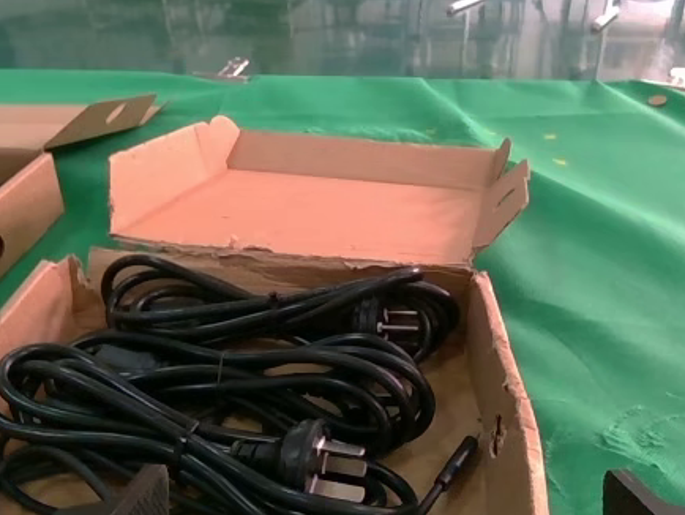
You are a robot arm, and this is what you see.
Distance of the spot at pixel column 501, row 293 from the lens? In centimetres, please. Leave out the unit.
38.9
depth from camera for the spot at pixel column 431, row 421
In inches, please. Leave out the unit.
11.6
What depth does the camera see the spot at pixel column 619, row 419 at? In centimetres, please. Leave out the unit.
30.4
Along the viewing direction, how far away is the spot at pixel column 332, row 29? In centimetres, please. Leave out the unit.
310.8
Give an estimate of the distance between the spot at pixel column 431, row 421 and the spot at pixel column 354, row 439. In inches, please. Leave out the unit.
1.5
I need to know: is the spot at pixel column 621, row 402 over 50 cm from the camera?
No.
